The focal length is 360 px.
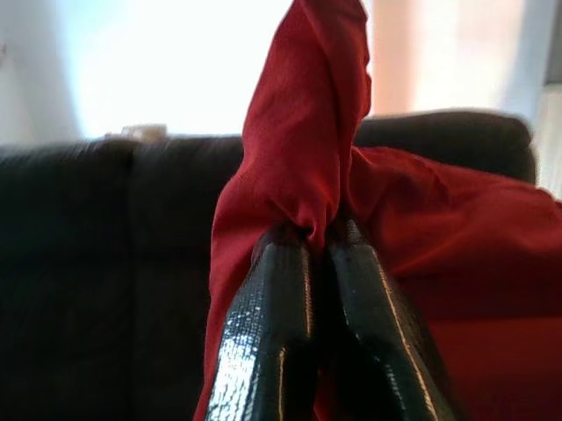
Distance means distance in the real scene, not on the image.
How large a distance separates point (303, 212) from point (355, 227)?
1.2 cm

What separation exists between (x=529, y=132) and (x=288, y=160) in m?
0.60

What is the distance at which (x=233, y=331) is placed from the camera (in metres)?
0.06

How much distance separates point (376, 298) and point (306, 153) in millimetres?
42

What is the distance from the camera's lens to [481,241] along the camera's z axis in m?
0.10

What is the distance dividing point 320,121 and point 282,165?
0.01 meters

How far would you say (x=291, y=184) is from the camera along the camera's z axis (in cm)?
8.7

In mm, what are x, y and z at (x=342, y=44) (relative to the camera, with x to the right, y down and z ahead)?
(15, -41, 89)

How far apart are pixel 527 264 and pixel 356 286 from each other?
2.64 inches

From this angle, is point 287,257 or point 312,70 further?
point 312,70

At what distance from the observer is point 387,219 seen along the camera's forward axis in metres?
0.11

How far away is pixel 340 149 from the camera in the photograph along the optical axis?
9.5 centimetres

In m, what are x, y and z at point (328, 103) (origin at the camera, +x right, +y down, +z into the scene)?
(0.012, -0.027, 0.092)

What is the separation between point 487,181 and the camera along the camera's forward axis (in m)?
0.12

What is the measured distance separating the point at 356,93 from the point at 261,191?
3.5 centimetres

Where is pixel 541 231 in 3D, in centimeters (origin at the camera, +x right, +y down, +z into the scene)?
(7.6, 0.7, 10.4)

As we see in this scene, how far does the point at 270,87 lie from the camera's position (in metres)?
0.10

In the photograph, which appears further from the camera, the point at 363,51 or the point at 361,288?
the point at 363,51

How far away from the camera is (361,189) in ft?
0.36

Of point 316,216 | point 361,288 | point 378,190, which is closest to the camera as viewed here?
point 361,288

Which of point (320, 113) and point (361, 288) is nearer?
point (361, 288)

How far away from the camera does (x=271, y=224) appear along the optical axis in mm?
88

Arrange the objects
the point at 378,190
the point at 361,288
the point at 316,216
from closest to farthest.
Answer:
the point at 361,288, the point at 316,216, the point at 378,190
